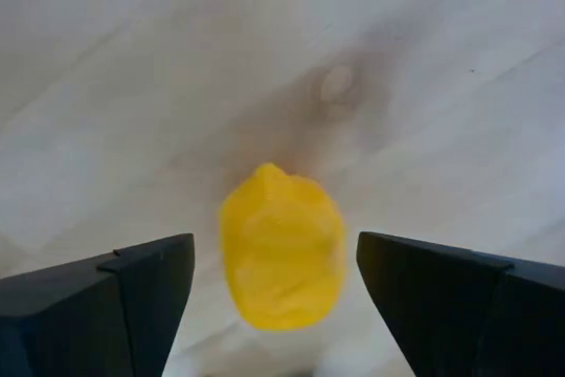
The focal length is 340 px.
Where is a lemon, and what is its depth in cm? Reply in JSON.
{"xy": [280, 244], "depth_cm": 11.1}
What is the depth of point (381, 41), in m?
0.13
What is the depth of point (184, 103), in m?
0.13
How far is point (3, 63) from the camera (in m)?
0.11
